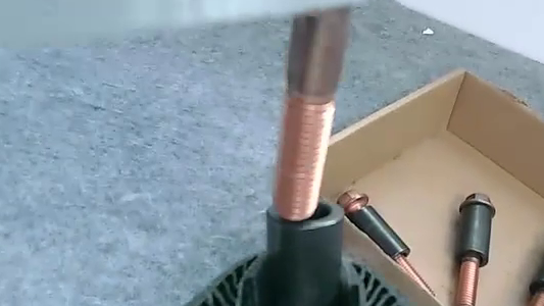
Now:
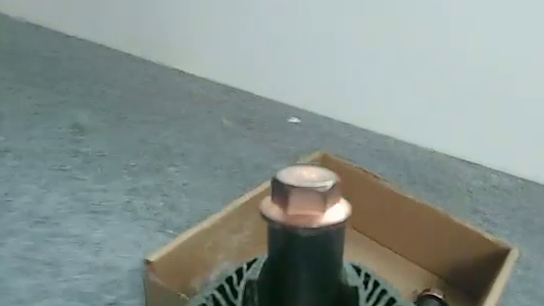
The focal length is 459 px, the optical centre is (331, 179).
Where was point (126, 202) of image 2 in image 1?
[268, 102]
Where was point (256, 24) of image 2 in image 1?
out of view
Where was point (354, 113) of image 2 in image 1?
[501, 30]
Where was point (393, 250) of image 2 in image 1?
[529, 186]
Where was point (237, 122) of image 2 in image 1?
[373, 31]
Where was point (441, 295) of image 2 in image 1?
out of view
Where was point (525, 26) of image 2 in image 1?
out of view
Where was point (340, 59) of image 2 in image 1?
out of view
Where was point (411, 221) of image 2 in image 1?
out of view
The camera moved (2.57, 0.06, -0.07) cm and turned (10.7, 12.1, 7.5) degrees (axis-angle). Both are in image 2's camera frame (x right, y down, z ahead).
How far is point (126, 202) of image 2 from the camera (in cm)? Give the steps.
Same point in image 1: (268, 102)
Lens distortion: small
With the camera's turn undone = (268, 102) rotated by (-10.7, -12.1, -7.5) degrees = (162, 202)
Parallax in x = 162 - 126 = 36 px
Pixels from centre = 162 - 331 = -169 px
Depth = (focal length × move right - pixels from centre × move ahead) / parallax = (459 × 2.57 - (-169) × (-0.07)) / 36 = (1179.63 - 11.83) / 36 = 1167.8 / 36 = 32.4 cm
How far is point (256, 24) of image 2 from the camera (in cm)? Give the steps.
Same point in image 1: out of view, so can't triangulate
Depth ≈ 47.2 cm
